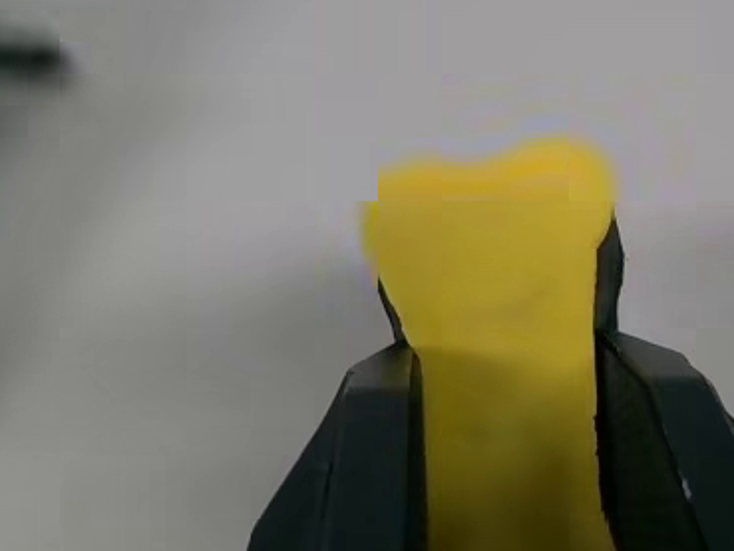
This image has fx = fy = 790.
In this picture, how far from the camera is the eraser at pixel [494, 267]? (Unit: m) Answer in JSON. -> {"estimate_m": 0.092}
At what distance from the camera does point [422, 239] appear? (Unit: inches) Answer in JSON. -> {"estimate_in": 3.7}
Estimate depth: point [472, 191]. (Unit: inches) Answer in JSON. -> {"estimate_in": 3.7}
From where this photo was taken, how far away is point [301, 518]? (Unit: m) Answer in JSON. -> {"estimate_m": 0.066}
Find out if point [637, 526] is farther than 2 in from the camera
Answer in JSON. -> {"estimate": true}
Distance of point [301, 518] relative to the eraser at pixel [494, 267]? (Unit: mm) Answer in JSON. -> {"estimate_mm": 40}
